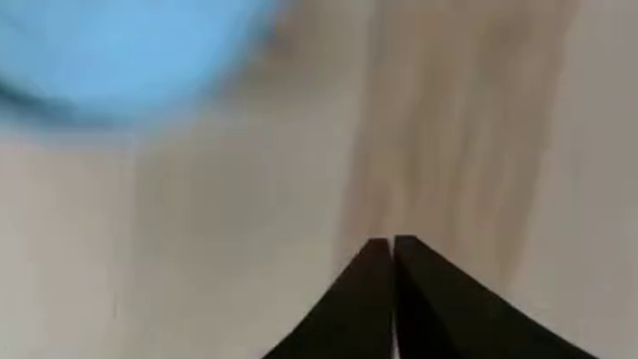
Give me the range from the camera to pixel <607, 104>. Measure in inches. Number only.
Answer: 5.2
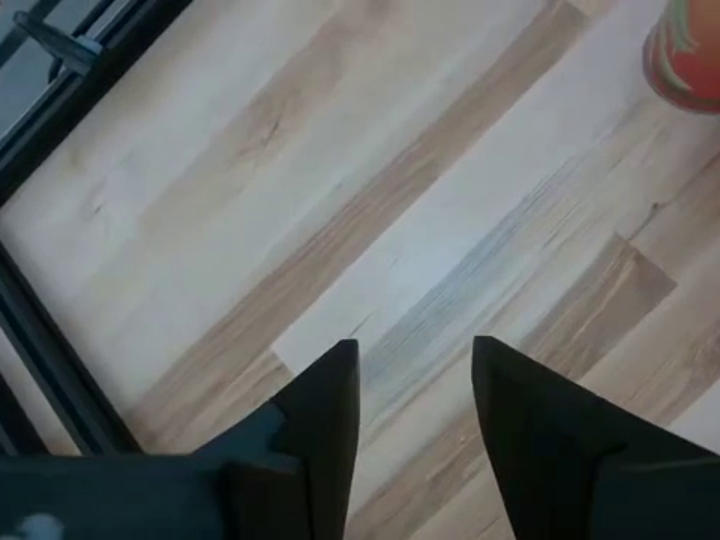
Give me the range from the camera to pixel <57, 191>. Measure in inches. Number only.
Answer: 14.0
